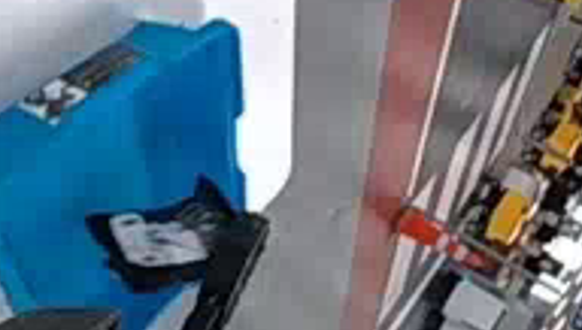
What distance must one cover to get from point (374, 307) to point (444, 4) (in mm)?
3593

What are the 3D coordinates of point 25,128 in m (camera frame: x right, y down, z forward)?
(-0.171, -0.025, 0.448)

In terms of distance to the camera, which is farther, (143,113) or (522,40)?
(522,40)

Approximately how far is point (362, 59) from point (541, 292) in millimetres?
6917

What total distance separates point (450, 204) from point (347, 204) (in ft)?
11.376

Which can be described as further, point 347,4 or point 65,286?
point 347,4

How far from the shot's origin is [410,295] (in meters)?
7.659

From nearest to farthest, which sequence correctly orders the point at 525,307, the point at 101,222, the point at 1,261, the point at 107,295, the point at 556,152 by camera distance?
the point at 1,261
the point at 101,222
the point at 107,295
the point at 525,307
the point at 556,152

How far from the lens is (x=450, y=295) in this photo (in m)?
8.467

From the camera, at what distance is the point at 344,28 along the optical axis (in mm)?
2743

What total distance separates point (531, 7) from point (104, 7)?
5961 mm

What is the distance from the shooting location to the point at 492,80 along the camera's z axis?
5938mm

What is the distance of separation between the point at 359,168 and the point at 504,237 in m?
5.827

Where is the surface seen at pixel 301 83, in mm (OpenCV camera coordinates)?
(49, -335, 2672)

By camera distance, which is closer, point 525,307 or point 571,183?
point 525,307

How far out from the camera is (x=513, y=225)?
900.2cm

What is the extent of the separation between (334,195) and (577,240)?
7234 mm

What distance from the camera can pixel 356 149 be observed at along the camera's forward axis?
366.5cm

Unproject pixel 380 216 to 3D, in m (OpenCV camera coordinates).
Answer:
(0.673, 0.380, 4.866)

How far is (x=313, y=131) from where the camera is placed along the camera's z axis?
119.87 inches

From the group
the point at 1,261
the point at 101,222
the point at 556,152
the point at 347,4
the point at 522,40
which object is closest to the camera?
the point at 1,261

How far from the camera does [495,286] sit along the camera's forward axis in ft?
27.681

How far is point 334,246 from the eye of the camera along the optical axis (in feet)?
14.052
